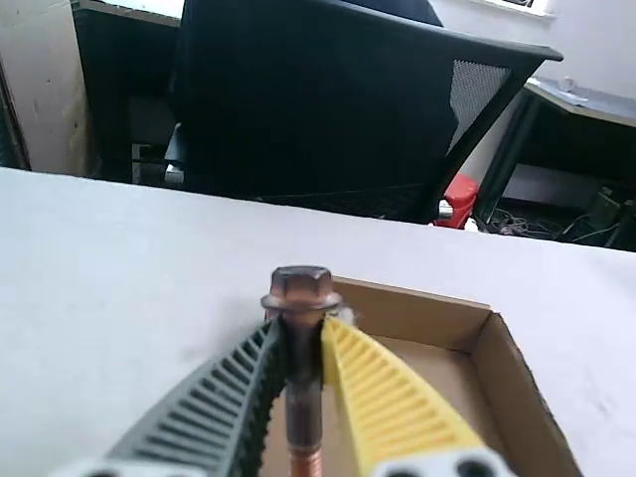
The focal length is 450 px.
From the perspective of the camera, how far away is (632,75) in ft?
5.623

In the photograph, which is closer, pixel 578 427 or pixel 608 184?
pixel 578 427

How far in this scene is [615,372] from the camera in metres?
0.331

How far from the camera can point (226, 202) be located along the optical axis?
0.440 meters

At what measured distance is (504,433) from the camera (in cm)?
26.1

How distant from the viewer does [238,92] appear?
54.9cm

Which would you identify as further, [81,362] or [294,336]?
[81,362]

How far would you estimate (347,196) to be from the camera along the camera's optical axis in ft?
2.183

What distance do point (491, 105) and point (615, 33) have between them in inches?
59.74

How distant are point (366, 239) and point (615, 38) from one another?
5.881ft

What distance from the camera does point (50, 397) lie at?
228 millimetres

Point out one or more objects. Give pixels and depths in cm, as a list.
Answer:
- bolt (299, 297): 11.4 cm

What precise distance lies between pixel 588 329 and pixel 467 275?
0.340ft

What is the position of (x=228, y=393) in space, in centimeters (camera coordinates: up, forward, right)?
(-3.1, 9.1, -1.8)

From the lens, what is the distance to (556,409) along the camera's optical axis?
287mm

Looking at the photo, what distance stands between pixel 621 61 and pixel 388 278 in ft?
6.076

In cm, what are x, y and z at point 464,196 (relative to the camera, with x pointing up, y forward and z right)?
(11.9, 123.5, 40.2)

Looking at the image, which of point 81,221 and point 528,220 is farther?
point 528,220
